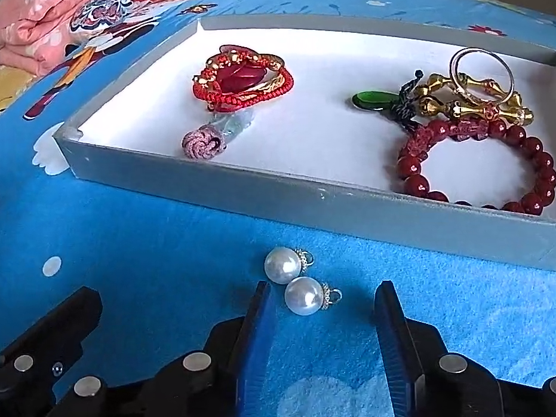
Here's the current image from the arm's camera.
Looking at the image, the green teardrop pendant is positioned relative to the white pearl earring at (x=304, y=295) in this vertical direction: up.
Relative to the green teardrop pendant, the white pearl earring in camera depth is closer.
To bring the green teardrop pendant to the horizontal middle of the image, push it to the left.
